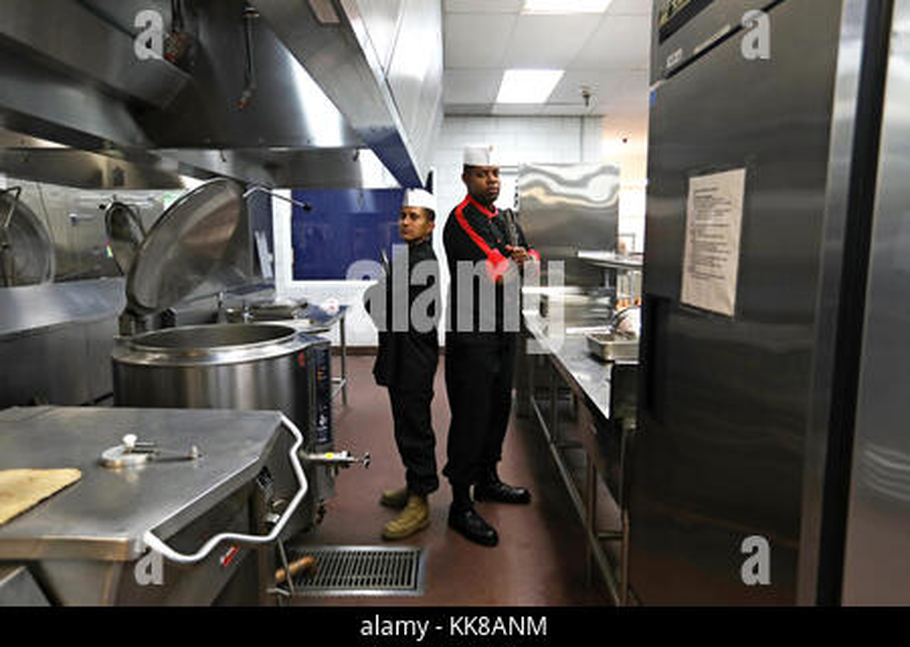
> Measure longest side of the man wearing black cap seen at (480, 344). I need it in feet.
6.1 feet
> need width of the black dress shoe seen at (500, 492)
I need it in feet.
0.4 feet
> Can you tell how far the large cooking pot seen at (237, 383) is from the camera? I need it in feet.
8.1 feet
> How much does the large cooking pot seen at (237, 383) measure along its longest side? I need it in feet.
2.8 feet
> Distance from the black dress shoe seen at (500, 492) to the man wearing black cap seen at (480, 344)? I need it in feet.
3.1 feet
